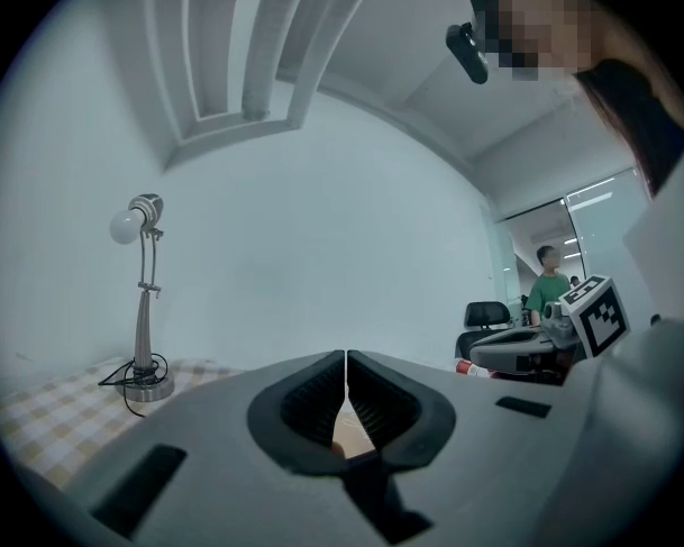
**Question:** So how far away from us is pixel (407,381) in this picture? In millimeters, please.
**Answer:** about 67 mm

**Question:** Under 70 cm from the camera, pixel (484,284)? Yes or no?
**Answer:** no

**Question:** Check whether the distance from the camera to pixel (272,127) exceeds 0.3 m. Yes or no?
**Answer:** yes

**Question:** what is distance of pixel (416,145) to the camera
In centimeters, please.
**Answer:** about 118.9 cm

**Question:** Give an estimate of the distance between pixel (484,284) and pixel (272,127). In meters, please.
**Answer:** about 1.951 m

